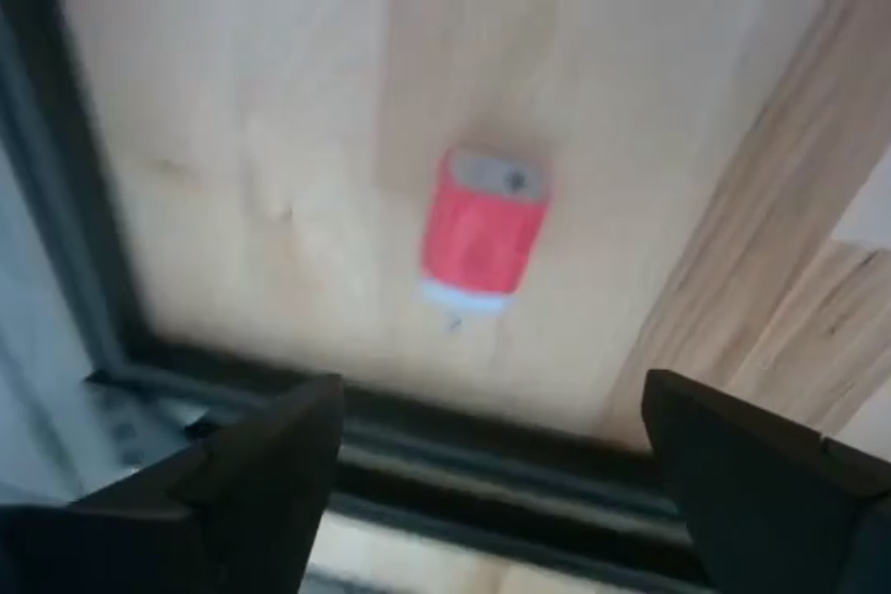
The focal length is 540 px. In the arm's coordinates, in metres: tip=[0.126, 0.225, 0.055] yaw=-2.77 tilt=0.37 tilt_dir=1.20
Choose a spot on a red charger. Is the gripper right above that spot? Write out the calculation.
Red charger: at (490, 197)
Going straight down, the gripper lands at: (542, 240)
Error right in the picture ≈ -0.012 m
Error up in the picture ≈ 0.023 m
Picture right, in the arm's axes = (cos(yaw), sin(yaw)) = (cos(-2.77), sin(-2.77)) = (-0.932, -0.363)
Picture up, in the arm's axes = (-sin(yaw), cos(yaw)) = (0.363, -0.932)
Move = error right * picture right + error up * picture up = -0.012 * (-0.932, -0.363) + 0.023 * (0.363, -0.932) = (0.020, -0.017) m
Goal = tip + move = (0.126, 0.225) + (0.020, -0.017) = (0.146, 0.208) m
Length of the move = sqrt(0.020^2 + (-0.017)^2) = 0.026 m
Lined up (within 0.02 m)? 0.026 >= 0.02, so no
